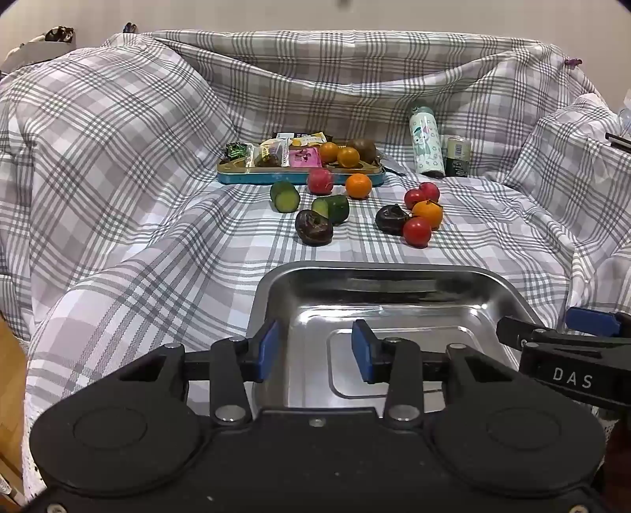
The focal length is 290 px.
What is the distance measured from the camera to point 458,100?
56.4 cm

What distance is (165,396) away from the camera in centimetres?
6.1

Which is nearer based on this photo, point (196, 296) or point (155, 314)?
point (155, 314)

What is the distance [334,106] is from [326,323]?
532 mm

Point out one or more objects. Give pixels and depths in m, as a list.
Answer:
- bottle (426, 142): 0.563 m
- steel tray (394, 300): 0.274 m
- dark wrinkled fruit (314, 228): 0.320 m
- can (458, 156): 0.566 m
- blue tin (245, 178): 0.482 m
- checked cloth (118, 197): 0.342 m

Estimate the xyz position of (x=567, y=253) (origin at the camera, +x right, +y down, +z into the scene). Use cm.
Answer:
(34.9, -0.4, 30.2)

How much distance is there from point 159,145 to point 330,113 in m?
0.393

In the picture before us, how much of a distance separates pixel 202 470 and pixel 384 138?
0.718m

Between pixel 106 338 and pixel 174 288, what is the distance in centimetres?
7.9

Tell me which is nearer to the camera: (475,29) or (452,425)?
(452,425)

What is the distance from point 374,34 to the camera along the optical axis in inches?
19.71

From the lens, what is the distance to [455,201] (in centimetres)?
46.7

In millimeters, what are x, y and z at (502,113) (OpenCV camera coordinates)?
(421, -327, 517)

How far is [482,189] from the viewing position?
0.533 metres

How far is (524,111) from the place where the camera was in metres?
0.496

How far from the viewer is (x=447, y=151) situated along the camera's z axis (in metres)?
0.586

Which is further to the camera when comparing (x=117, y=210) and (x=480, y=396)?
(x=117, y=210)

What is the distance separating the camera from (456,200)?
472 millimetres
